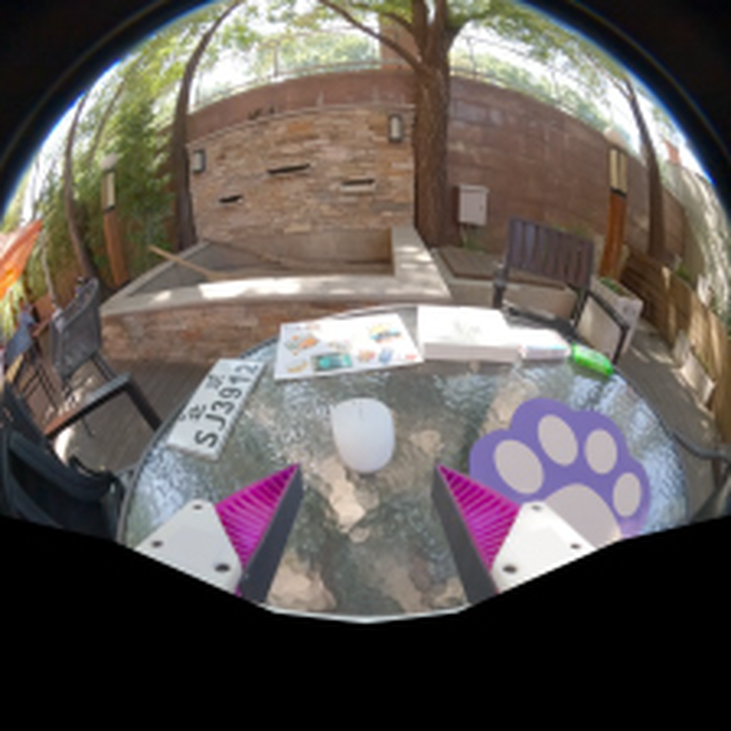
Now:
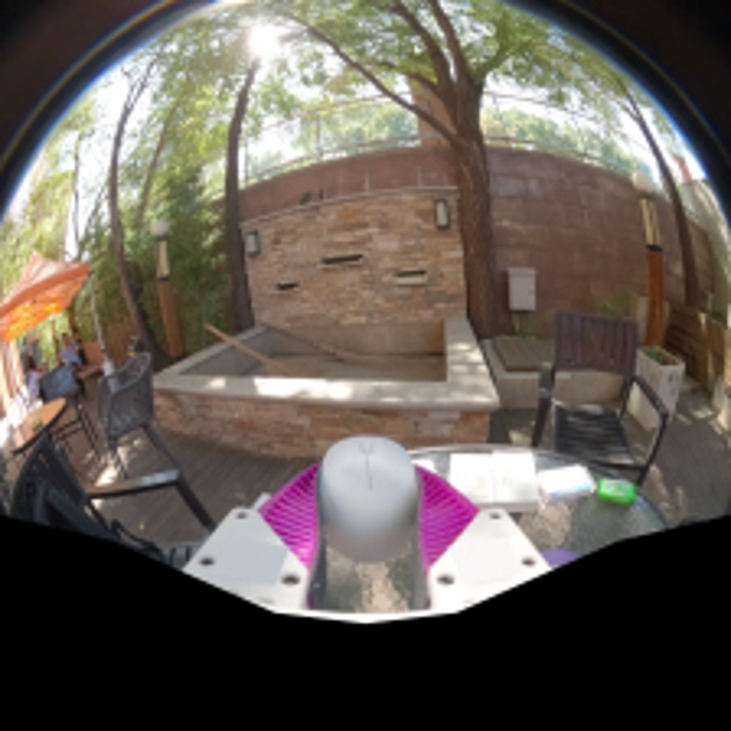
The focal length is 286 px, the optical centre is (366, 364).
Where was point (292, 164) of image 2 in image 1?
[243, 86]
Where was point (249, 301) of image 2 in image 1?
[191, 218]
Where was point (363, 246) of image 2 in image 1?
[311, 156]
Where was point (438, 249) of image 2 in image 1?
[389, 160]
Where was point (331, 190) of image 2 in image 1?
[282, 106]
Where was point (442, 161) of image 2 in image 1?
[401, 83]
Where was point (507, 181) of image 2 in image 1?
[468, 107]
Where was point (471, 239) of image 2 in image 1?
[424, 153]
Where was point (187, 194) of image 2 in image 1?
[137, 124]
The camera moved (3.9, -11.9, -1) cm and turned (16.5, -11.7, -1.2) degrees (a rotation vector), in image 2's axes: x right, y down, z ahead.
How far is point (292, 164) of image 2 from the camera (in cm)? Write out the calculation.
Match in image 1: (243, 86)
Lens distortion: too large to triangulate
Estimated depth ~ 291.5 cm
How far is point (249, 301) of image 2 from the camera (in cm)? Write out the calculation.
Match in image 1: (191, 218)
Lens distortion: too large to triangulate
Estimated depth ~ 347.1 cm
